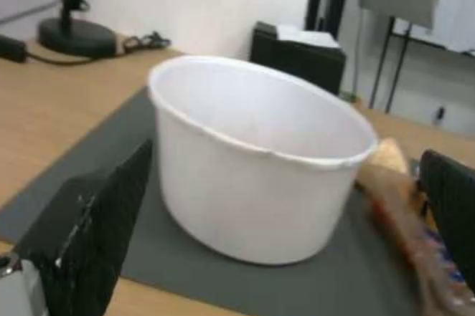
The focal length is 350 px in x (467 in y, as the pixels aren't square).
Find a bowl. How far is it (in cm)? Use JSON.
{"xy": [258, 161], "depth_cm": 26.9}
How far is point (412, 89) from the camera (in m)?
3.018
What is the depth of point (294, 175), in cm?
27.6
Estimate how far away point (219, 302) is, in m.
0.278
